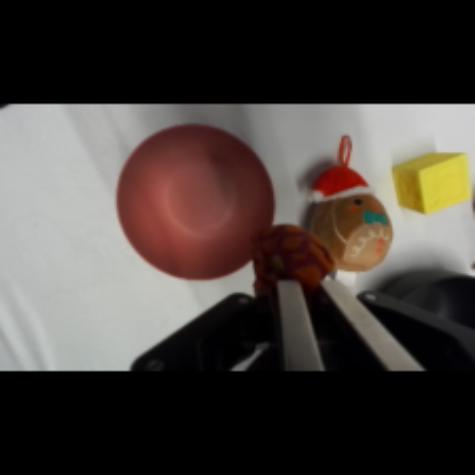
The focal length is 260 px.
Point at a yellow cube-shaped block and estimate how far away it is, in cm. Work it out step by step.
Location: (429, 183)
Edges: (427, 154), (440, 208)
Apparent size = sqrt((440 - 427)^2 + (208 - 154)^2) = 56 px
True size: about 6.9 cm
Distance from the camera = focal length * true size / apparent size = 260 * 6.9 / 56 = 32.0 cm
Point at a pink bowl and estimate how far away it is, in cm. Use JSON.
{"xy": [191, 200], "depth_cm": 33.9}
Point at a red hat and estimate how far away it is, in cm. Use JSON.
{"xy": [338, 181], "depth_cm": 29.6}
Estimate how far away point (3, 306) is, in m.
0.374
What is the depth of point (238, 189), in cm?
33.5
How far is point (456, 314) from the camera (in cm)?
39.6
